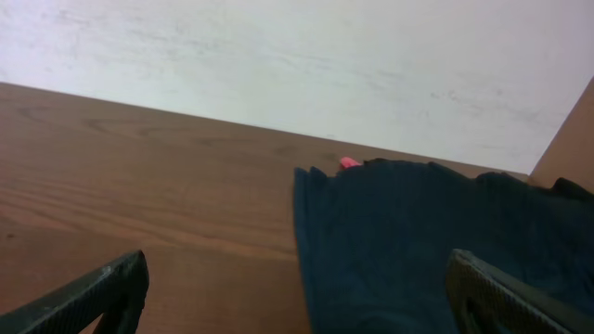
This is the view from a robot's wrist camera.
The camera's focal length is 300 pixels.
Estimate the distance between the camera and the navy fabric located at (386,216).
39.7 centimeters.
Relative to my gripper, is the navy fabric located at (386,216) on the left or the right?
Right.
